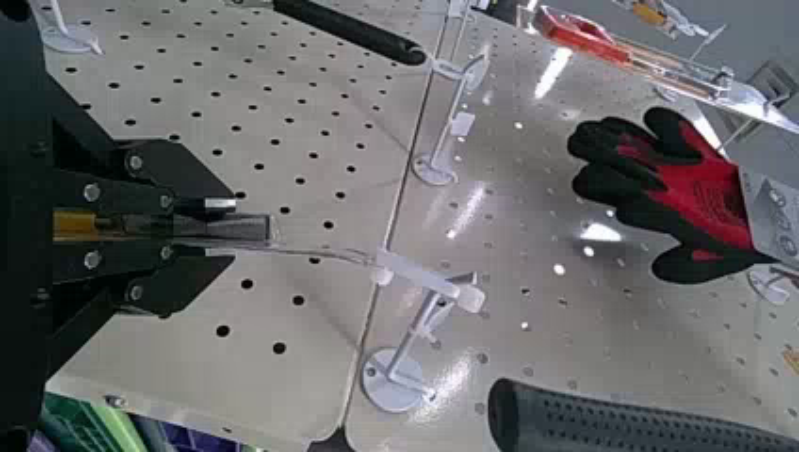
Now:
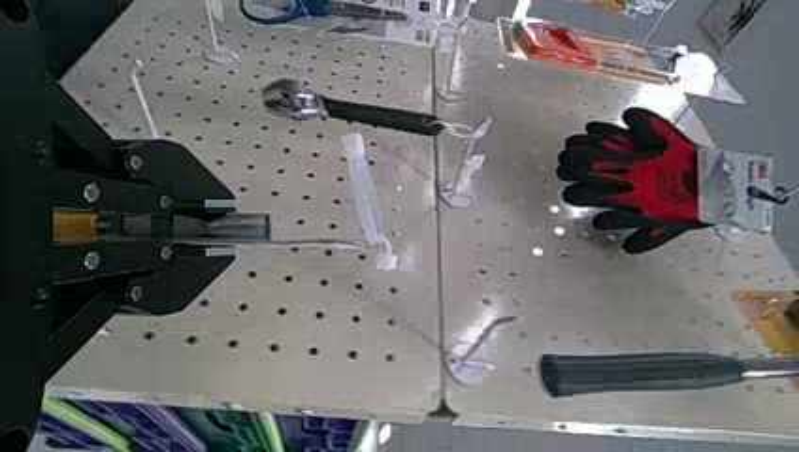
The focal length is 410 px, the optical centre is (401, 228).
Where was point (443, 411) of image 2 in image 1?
[337, 442]
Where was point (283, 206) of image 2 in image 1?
[201, 129]
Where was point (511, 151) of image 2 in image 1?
[512, 144]
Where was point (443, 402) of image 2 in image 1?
[342, 429]
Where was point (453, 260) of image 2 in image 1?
[408, 242]
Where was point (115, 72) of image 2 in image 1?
out of view
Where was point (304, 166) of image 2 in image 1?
[248, 97]
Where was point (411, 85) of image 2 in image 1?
hidden
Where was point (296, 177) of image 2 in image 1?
[233, 105]
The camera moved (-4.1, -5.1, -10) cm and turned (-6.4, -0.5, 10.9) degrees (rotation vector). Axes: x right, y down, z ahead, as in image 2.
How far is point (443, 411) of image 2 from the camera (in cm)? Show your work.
Match in image 1: (337, 442)
Lens distortion: small
Corrected for the turn = (337, 442) rotated by (6.4, 0.5, -10.9) degrees = (379, 394)
Disparity in x = 379 - 443 = -64 px
Pixels from centre = 379 - 401 = -22 px
Depth = (focal length * move right - pixels from centre * move ahead) / disparity = (410 * (-4.1) - (-22) * (-10)) / (-64) = (-1681 - 220) / (-64) = -1901 / (-64) = 29.7 cm
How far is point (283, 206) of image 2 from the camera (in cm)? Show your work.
Match in image 1: (201, 129)
Lens distortion: small
Corrected for the turn = (201, 129) rotated by (6.4, 0.5, -10.9) degrees = (180, 121)
Disparity in x = 180 - 283 = -103 px
Pixels from centre = 180 - 401 = -221 px
Depth = (focal length * move right - pixels from centre * move ahead) / disparity = (410 * (-4.1) - (-221) * (-10)) / (-103) = (-1681 - 2210) / (-103) = -3891 / (-103) = 37.8 cm
